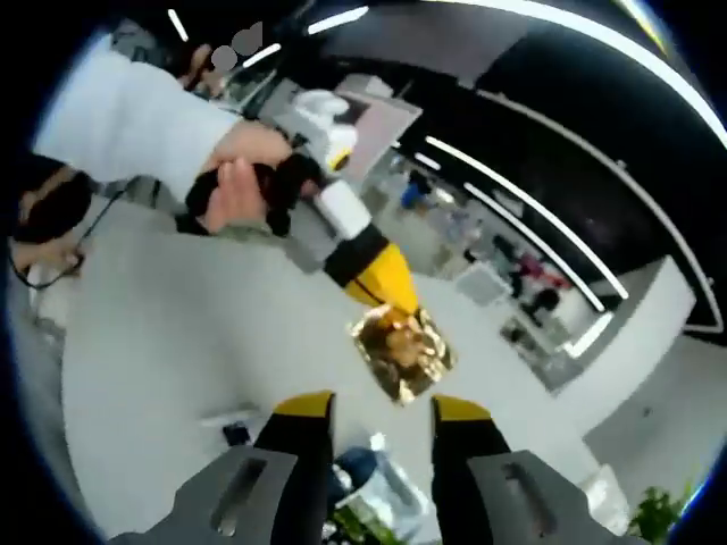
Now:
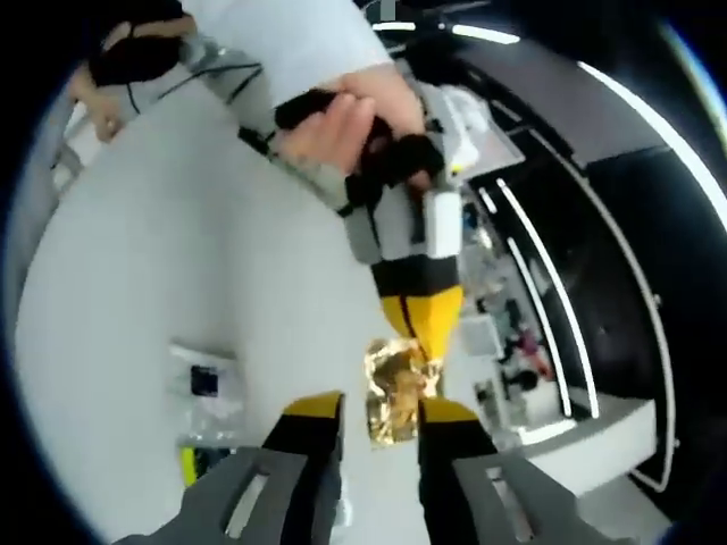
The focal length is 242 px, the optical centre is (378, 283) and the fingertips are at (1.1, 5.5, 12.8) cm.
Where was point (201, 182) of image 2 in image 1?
[165, 281]
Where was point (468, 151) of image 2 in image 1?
[342, 140]
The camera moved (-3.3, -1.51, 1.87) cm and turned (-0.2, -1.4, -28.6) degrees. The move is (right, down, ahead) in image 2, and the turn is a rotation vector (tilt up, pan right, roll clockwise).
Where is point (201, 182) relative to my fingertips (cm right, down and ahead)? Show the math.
Same point in image 1: (165, 281)
Lens distortion: too large to triangulate
Estimated depth: about 17.5 cm
Right of the camera: about -17.5 cm
Down from the camera: about -10.0 cm
Offset = (right, down, depth) - fingertips = (-17.5, -10.0, 17.5) - (1.1, 5.5, 12.8) = (-18.6, -15.5, 4.7) cm
Is that point where the fingertips would close? no
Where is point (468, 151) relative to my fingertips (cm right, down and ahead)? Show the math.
Same point in image 1: (342, 140)
Lens distortion: too large to triangulate
Estimated depth: about 13.8 cm
Right of the camera: about 6.1 cm
Down from the camera: about -8.9 cm
Offset = (right, down, depth) - fingertips = (6.1, -8.9, 13.8) - (1.1, 5.5, 12.8) = (5.0, -14.4, 1.0) cm
Is that point where the fingertips would close? no
